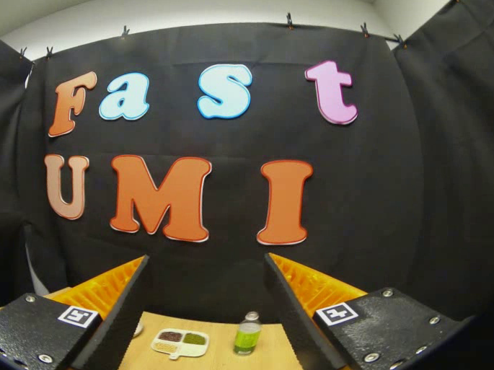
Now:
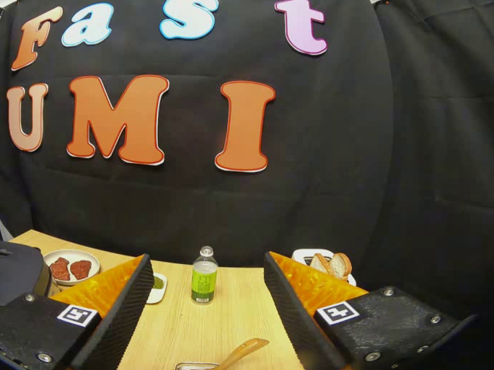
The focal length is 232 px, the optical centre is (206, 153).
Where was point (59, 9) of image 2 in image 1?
[93, 75]
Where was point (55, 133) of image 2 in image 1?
[97, 205]
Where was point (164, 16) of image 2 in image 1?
[201, 93]
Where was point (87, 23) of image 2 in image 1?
[124, 95]
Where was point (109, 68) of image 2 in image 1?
[151, 147]
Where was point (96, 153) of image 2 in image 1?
[140, 229]
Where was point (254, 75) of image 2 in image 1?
[292, 152]
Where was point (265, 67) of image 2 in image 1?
[301, 143]
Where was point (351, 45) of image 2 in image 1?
[379, 105]
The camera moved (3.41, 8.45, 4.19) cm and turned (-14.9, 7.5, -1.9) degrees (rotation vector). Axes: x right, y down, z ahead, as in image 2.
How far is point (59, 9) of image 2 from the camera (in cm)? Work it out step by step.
In image 1: (93, 75)
Lens distortion: too large to triangulate
Depth by eye ~ 60.0 cm
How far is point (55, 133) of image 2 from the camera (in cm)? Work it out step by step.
In image 1: (97, 205)
Lens distortion: too large to triangulate
Depth by eye ~ 67.3 cm
